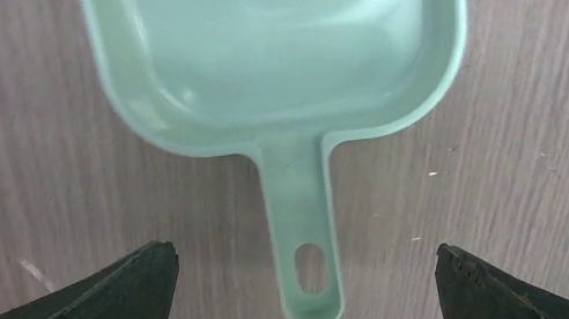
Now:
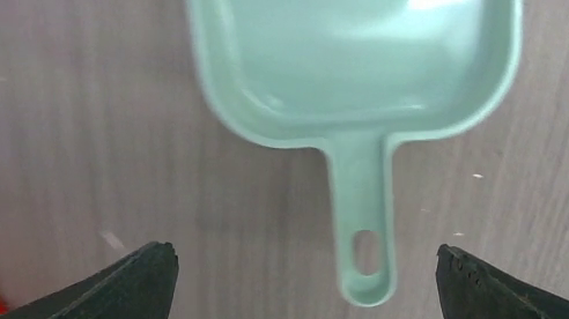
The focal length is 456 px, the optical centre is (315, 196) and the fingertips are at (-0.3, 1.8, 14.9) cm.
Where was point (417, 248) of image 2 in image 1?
[371, 257]
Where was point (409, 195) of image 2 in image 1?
[359, 200]
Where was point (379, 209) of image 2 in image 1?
[322, 219]
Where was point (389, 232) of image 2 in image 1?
[334, 244]
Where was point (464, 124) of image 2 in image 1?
[412, 116]
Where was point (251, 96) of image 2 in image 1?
[166, 99]
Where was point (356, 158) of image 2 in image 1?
[290, 163]
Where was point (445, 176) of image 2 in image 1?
[397, 176]
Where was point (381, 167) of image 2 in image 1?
[319, 171]
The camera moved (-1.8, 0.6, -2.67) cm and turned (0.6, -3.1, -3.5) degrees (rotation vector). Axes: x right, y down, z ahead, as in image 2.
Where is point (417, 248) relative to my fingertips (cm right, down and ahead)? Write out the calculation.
Match in image 1: (371, 257)
Lens distortion: small
Corrected for the turn = (371, 257) rotated by (-0.6, 3.1, 3.5) degrees = (392, 266)
Shift in x = 392 - 417 = -25 px
Pixels from centre = 392 - 315 = 77 px
Depth = (focal length * move right - pixels from centre * move ahead) / shift = (456 * (-1.8) - 77 * (-2.67)) / (-25) = (-820.8 - (-205.59)) / (-25) = -615.21 / (-25) = 24.6 cm
Right of the camera = (x - centre x) * depth / focal length = (417 - 315) * 24.6 / 456 = 5.5 cm
Down from the camera = (y - centre y) * depth / focal length = (248 - 196) * 24.6 / 456 = 2.8 cm
From the fingertips = (right, down, depth) - fingertips = (5.5, 2.8, 24.6) - (-0.3, 1.8, 14.9) = (5.8, 1.0, 9.7) cm
Between the fingers? no
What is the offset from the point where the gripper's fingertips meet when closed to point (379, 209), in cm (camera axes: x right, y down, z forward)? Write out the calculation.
Match in image 1: (322, 219)
Lens distortion: small
Corrected for the turn = (322, 219) rotated by (-0.6, 3.1, 3.5) degrees = (345, 225)
Shift in x = 345 - 379 = -34 px
Pixels from centre = 345 - 315 = 30 px
Depth = (focal length * move right - pixels from centre * move ahead) / shift = (456 * (-1.8) - 30 * (-2.67)) / (-34) = (-820.8 - (-80.1)) / (-34) = -740.7 / (-34) = 21.8 cm
Right of the camera = (x - centre x) * depth / focal length = (379 - 315) * 21.8 / 456 = 3.1 cm
Down from the camera = (y - centre y) * depth / focal length = (209 - 196) * 21.8 / 456 = 0.6 cm
From the fingertips = (right, down, depth) - fingertips = (3.1, 0.6, 21.8) - (-0.3, 1.8, 14.9) = (3.4, -1.2, 6.9) cm
Between the fingers? no
